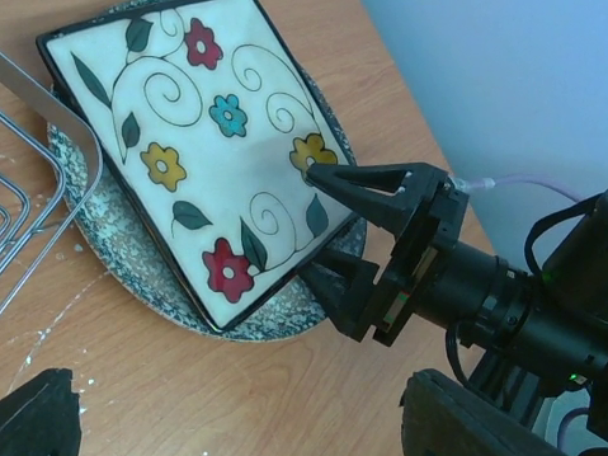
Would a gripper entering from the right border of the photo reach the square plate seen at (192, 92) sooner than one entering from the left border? No.
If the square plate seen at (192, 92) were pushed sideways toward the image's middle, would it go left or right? Right.
